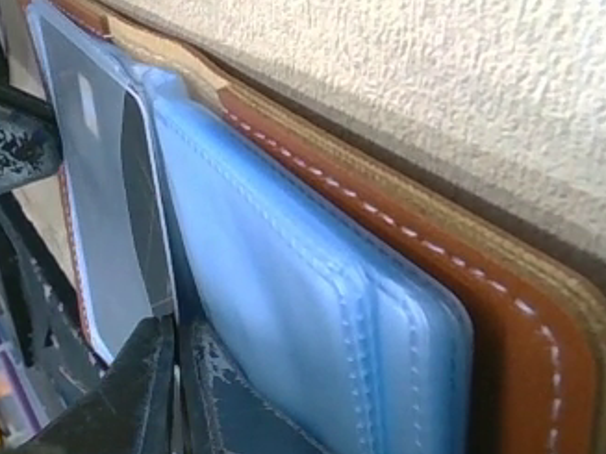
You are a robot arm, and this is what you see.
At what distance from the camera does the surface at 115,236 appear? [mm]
168
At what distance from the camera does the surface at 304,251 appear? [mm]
90
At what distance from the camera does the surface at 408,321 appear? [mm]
77
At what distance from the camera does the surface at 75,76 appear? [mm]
159
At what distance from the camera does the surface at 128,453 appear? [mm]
81
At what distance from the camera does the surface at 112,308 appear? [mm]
188
